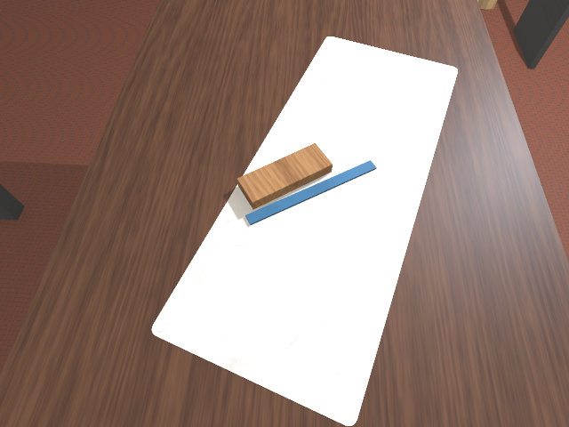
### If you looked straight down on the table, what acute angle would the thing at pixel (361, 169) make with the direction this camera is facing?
63°

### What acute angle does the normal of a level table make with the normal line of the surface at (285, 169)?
0°

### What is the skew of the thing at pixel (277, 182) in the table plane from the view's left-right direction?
30°

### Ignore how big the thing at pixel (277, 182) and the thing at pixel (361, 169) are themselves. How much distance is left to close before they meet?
0.005 m

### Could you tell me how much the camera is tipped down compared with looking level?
59°

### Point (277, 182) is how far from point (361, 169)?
0.145 m

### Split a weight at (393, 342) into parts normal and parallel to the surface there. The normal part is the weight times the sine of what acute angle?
90°

